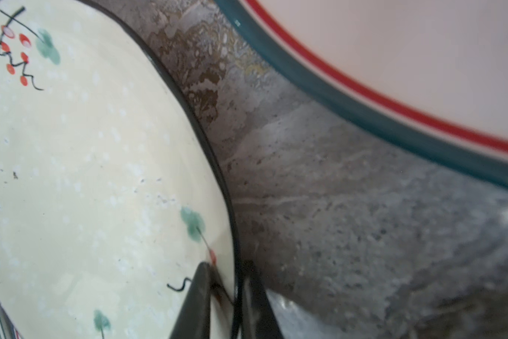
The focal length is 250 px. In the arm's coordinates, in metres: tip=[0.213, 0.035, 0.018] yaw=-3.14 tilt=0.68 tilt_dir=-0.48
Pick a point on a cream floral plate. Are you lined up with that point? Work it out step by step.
Cream floral plate: at (81, 152)
Where the gripper would land if it went straight down: (228, 276)
Gap right in the image ≈ -0.084 m
Gap up in the image ≈ 0.036 m
Image right, in the arm's axes = (cos(yaw), sin(yaw)) = (cos(-3.14), sin(-3.14)) = (-1.000, -0.002)
Image up, in the arm's axes = (-sin(yaw), cos(yaw)) = (0.002, -1.000)
Move = gap right × image right + gap up × image up = -0.084 × (-1.000, -0.002) + 0.036 × (0.002, -1.000) = (0.084, -0.036) m
Target = tip + move = (0.213, 0.035) + (0.084, -0.036) = (0.297, -0.001) m
Distance to move = √(0.084² + (-0.036)²) = 0.091 m
Lined up (within 0.02 m)? 0.091 ≥ 0.02, so no
